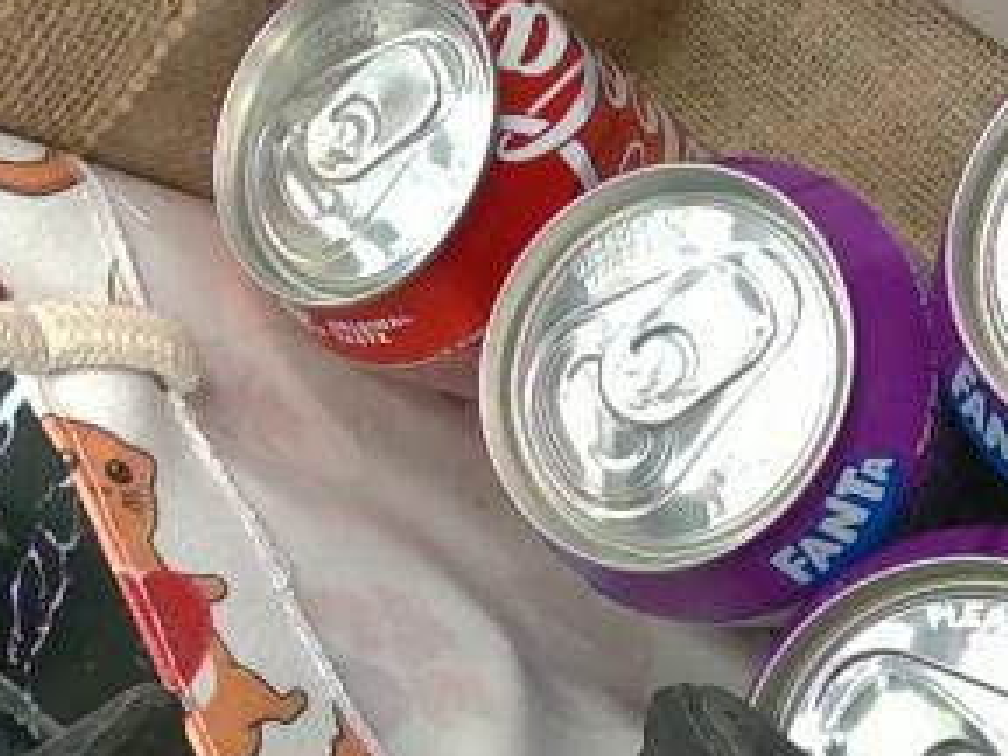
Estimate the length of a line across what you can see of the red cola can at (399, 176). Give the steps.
Actual span ≈ 6.1 cm
Opposite edges: (281, 298), (557, 14)
Apparent span = √((557 − 281)² + (298 − 14)²) = 396 px
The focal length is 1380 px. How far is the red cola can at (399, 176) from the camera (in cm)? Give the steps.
Depth = focal length × actual span ÷ apparent span = 1380 × 6.1 ÷ 396 = 21.3 cm
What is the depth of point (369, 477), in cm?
23.7
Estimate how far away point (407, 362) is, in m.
0.22
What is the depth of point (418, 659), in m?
0.21
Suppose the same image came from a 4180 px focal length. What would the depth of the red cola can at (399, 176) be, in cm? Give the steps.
Depth = focal length × actual span ÷ apparent span = 4180 × 6.1 ÷ 396 = 64.4 cm
